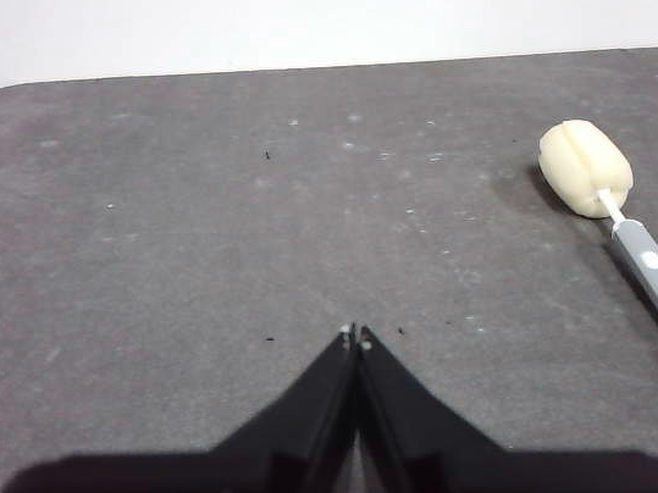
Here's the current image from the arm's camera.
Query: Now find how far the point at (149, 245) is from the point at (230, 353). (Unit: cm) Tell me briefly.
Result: The distance is about 12.9 cm.
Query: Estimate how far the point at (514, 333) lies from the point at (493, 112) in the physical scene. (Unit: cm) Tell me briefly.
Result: The distance is about 34.7 cm.
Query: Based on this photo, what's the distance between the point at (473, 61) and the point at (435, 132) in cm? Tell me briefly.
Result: Close to 25.5 cm.
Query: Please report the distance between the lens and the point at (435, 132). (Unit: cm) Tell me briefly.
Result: About 54.3 cm.
